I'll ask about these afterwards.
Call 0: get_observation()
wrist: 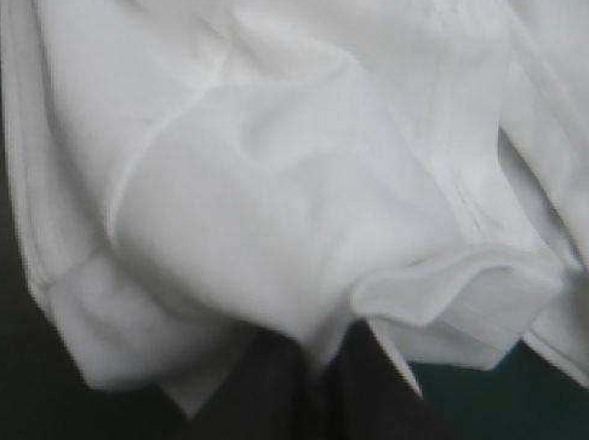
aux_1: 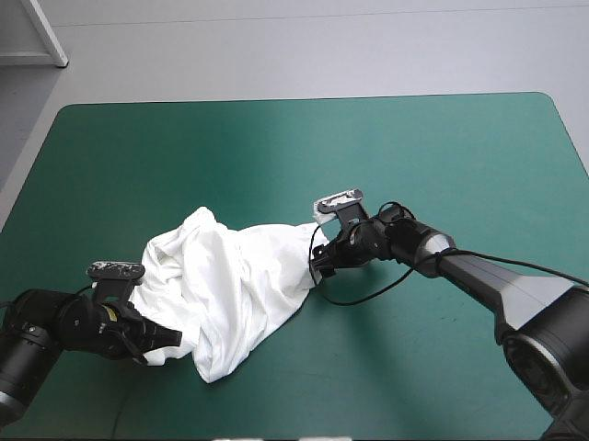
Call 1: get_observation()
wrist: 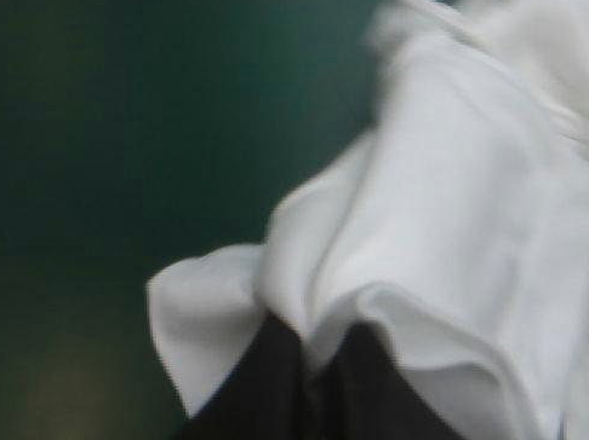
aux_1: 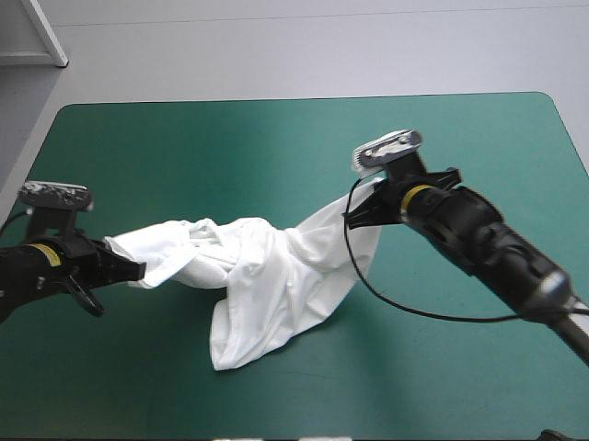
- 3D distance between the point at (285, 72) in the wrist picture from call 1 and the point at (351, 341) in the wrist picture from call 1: 11 inches
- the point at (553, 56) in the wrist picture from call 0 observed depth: 7 inches
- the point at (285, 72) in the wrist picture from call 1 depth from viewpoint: 14 inches
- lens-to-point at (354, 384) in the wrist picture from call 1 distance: 3 inches
